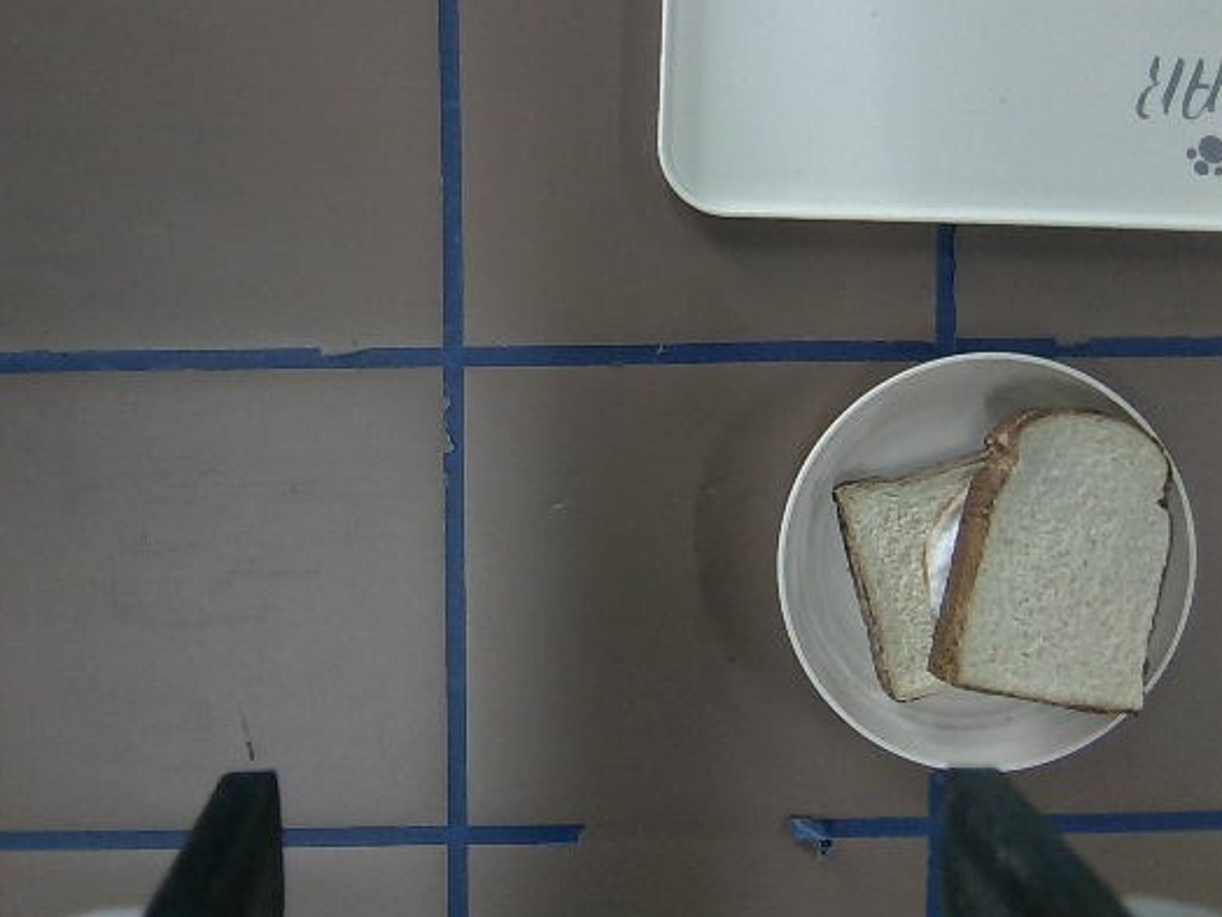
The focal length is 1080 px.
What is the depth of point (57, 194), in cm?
51.9
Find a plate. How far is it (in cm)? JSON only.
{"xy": [933, 416], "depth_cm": 52.2}
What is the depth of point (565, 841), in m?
0.537
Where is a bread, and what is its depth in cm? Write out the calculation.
Location: (1062, 540)
Edge pixels: (1032, 697), (1084, 410)
Span in the image = √((1084 − 1032)² + (697 − 410)²) = 292 px
Physical span ≈ 13.1 cm
Depth = focal length × physical span ÷ span in the image = 1080 × 13.1 ÷ 292 = 48.5 cm
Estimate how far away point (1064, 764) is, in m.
0.537
